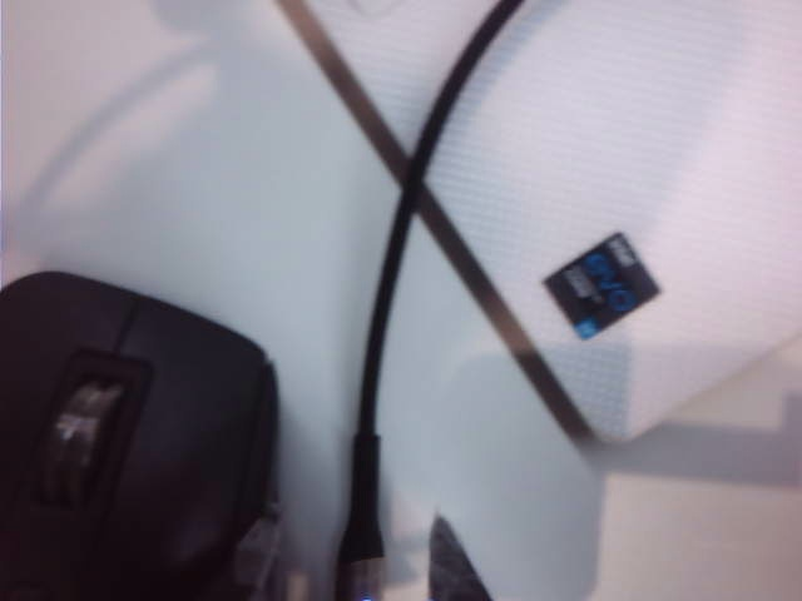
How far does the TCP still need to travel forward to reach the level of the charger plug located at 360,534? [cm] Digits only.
1.0

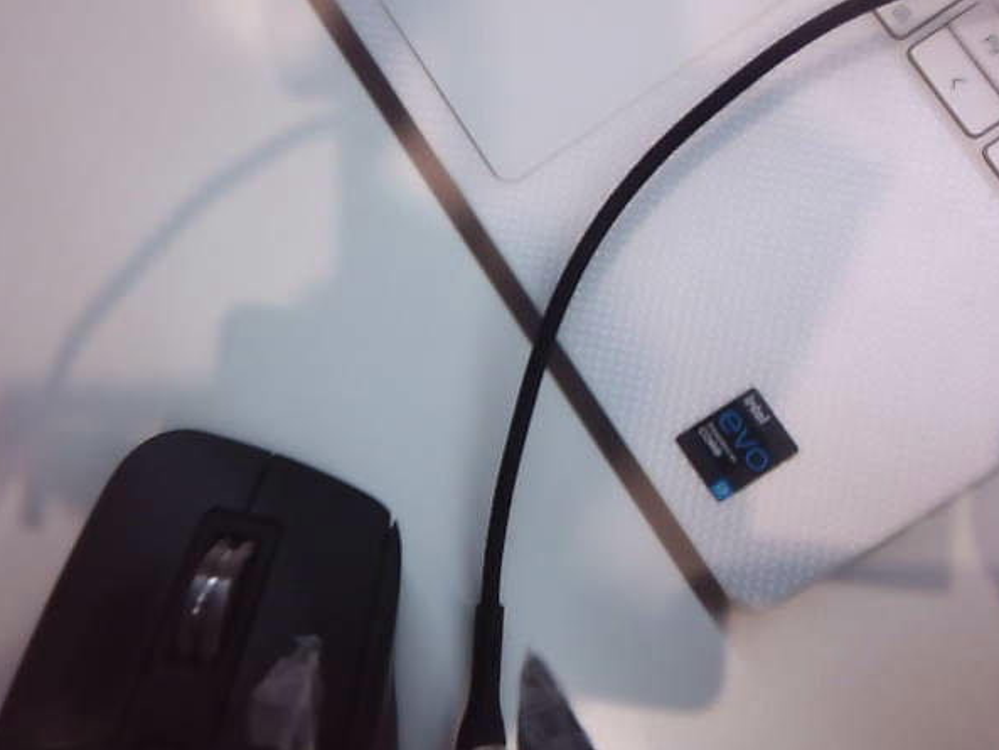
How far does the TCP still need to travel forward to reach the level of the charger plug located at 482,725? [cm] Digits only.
2.2

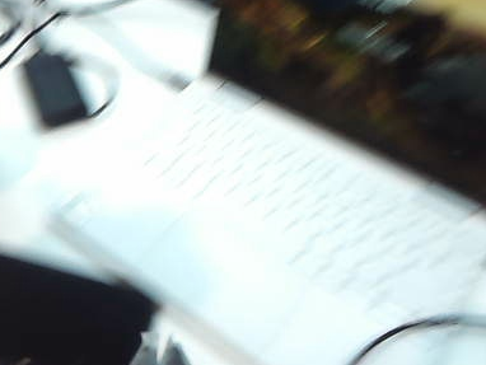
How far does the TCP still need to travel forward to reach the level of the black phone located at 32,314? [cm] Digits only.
21.8

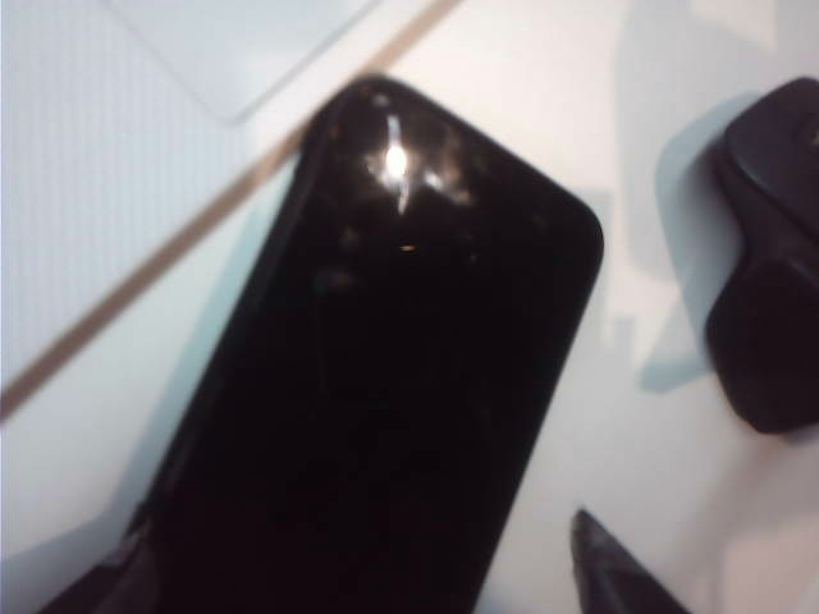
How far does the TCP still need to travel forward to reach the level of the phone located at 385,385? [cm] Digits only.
4.1

